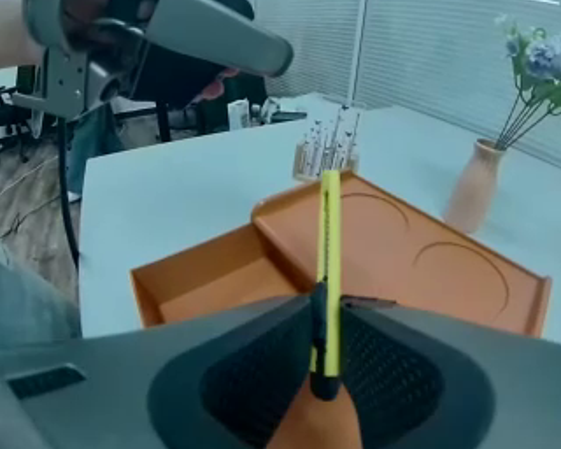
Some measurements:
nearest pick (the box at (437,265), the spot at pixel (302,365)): spot at pixel (302,365)
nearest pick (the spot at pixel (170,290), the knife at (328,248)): knife at (328,248)
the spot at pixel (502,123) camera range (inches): 24
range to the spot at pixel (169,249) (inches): 12
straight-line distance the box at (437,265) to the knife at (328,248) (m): 0.14
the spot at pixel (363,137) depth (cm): 61
